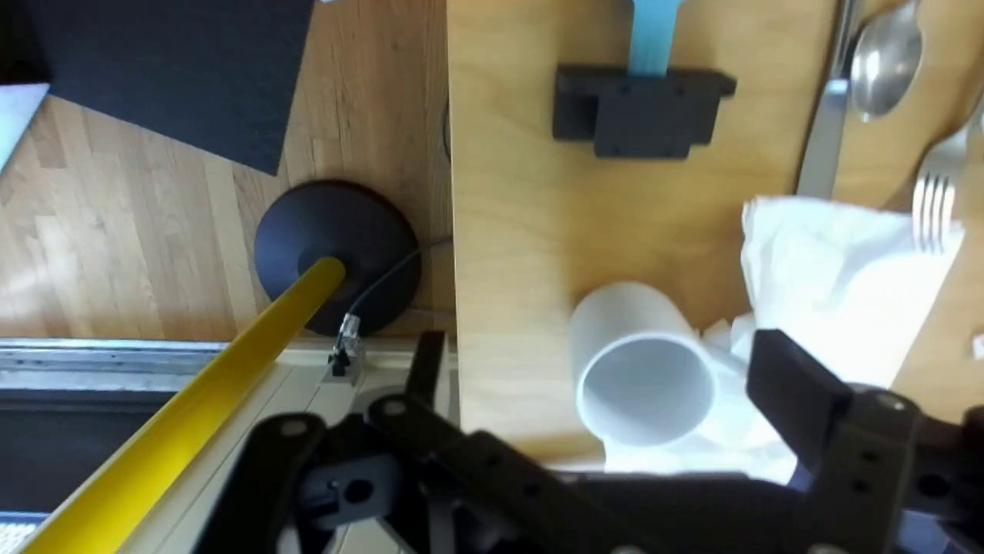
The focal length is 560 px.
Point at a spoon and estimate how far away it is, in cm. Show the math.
Position in the image: (886, 60)
Edge pixels: (852, 60), (920, 60)
Size in the image = 920 - 852 = 68 px
Actual size ≈ 4.0 cm
Distance from the camera = focal length × actual size / size in the image = 560 × 4.0 / 68 = 32.9 cm
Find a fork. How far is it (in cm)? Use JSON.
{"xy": [938, 175], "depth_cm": 36.0}
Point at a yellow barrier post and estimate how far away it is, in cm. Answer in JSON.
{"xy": [97, 518], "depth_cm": 51.3}
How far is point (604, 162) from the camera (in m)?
0.374
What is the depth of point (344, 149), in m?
1.140
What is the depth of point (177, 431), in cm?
63.2
